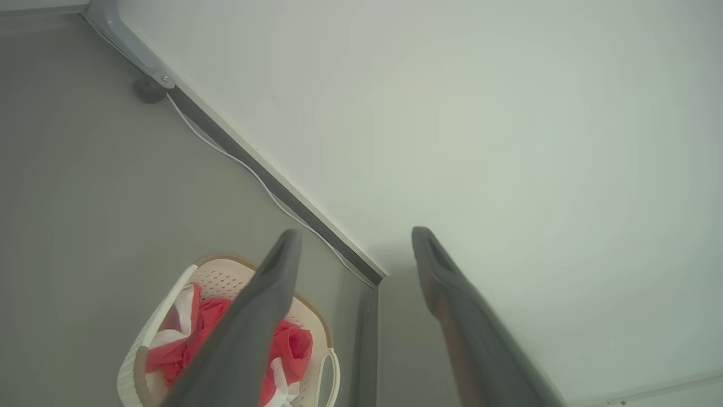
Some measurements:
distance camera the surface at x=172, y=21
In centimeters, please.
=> 57.6cm
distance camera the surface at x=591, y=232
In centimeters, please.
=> 80.4cm
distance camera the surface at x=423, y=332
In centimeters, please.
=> 63.8cm
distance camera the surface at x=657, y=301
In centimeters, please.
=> 95.2cm
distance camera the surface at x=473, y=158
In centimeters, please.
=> 71.1cm
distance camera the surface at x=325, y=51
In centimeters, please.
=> 59.0cm
